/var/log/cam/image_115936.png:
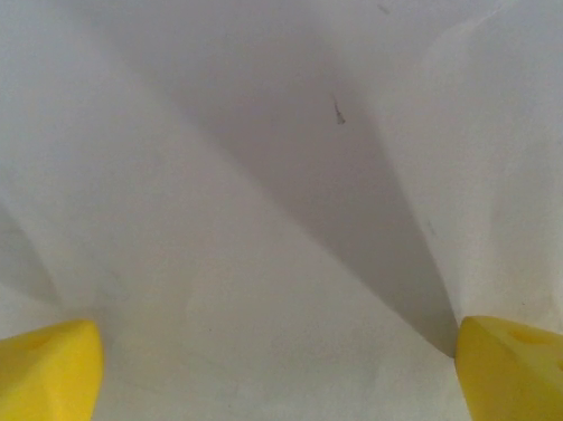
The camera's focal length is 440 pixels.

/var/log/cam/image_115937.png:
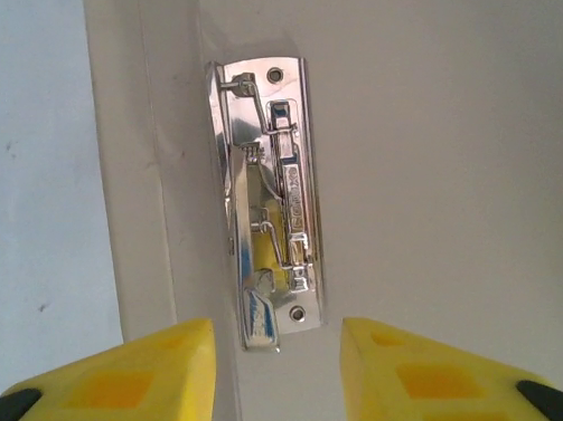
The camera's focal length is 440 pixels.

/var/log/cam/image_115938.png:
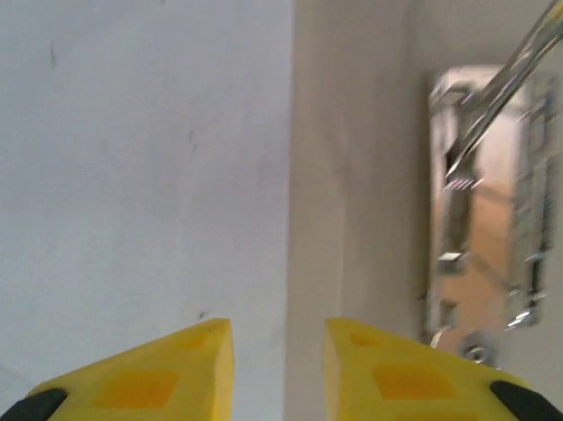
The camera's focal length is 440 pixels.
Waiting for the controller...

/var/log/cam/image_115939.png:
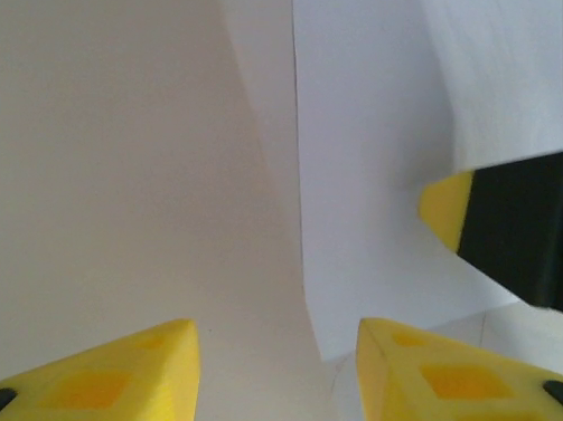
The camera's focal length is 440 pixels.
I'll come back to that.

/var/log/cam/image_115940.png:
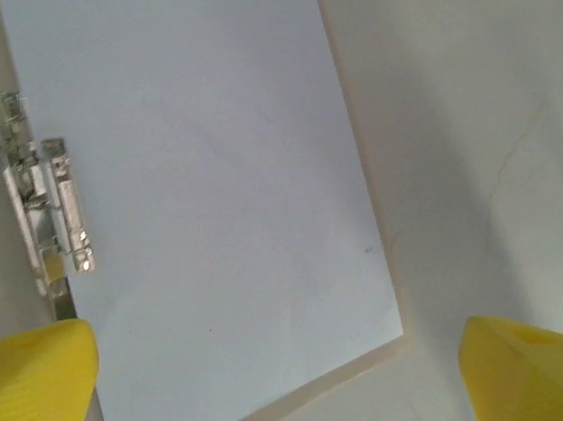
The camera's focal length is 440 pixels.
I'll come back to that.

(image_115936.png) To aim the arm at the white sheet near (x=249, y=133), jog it 0.6 centimetres left and 4.2 centimetres up.
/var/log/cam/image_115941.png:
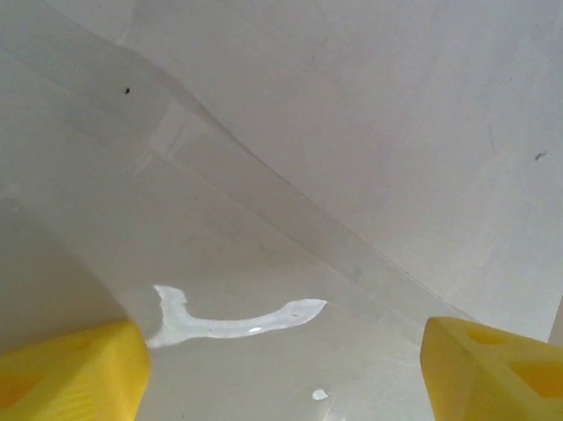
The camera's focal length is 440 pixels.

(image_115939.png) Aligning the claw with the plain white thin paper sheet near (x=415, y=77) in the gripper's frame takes 7.3 centimetres right and 1.9 centimetres up.
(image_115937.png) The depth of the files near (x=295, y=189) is 16.4 centimetres.
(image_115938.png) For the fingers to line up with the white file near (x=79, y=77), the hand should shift 6.0 centimetres left.
